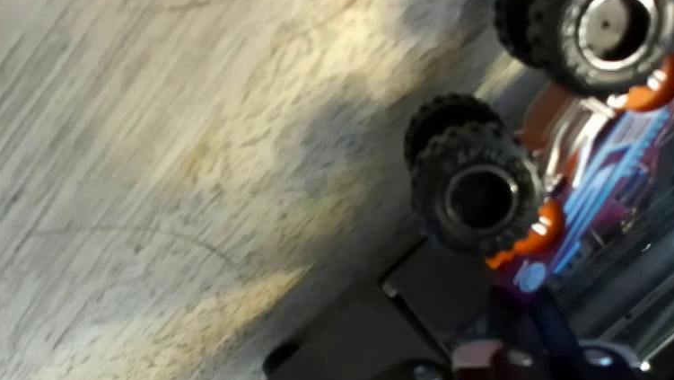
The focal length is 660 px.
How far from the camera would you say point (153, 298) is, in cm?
18.4 centimeters
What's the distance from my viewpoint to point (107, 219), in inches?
6.1 inches
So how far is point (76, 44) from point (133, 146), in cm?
2.8 centimeters
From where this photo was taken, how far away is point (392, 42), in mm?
163 millimeters
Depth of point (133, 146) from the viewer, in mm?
144 millimeters
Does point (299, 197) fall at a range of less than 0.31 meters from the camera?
yes
